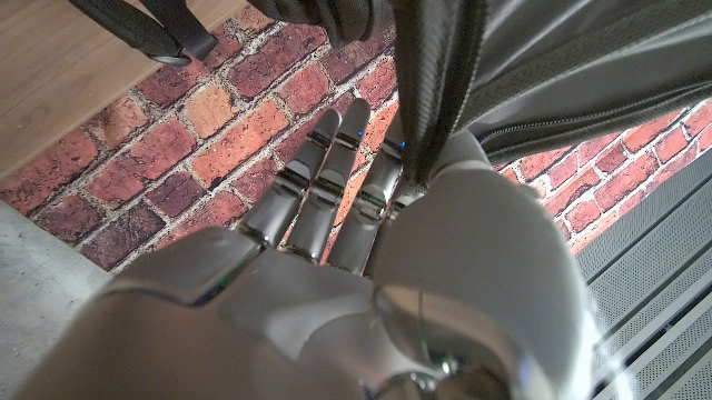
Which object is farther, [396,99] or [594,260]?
[594,260]

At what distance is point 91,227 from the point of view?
1.448 ft

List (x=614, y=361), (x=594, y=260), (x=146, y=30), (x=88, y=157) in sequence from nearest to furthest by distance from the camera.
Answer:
(x=146, y=30), (x=88, y=157), (x=614, y=361), (x=594, y=260)

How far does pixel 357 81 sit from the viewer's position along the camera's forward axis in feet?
1.56

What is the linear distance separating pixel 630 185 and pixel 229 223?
3.230 ft

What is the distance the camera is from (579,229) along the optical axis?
64.4 cm

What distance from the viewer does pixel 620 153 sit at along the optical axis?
25.03 inches

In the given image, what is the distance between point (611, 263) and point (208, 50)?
168.5 cm

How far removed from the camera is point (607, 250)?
1.20 meters

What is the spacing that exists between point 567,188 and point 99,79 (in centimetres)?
93.9

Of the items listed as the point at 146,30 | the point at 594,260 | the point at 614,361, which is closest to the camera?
the point at 146,30

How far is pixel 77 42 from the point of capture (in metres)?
0.27

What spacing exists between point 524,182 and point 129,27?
28.03 inches

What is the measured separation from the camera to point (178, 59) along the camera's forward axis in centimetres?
23.1

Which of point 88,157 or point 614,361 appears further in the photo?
point 614,361

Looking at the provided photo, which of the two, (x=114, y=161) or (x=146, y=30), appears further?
(x=114, y=161)

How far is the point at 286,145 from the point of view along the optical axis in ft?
1.59

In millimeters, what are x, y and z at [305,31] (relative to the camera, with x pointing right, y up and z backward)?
(-97, 288, -435)

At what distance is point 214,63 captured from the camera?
1.383 feet

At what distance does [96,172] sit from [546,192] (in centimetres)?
93.7

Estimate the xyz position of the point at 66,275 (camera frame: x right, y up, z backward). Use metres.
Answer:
(-0.551, -0.115, -0.463)

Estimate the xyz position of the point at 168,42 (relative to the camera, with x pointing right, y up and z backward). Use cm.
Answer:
(-16.9, 13.5, -21.7)

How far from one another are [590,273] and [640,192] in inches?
27.54
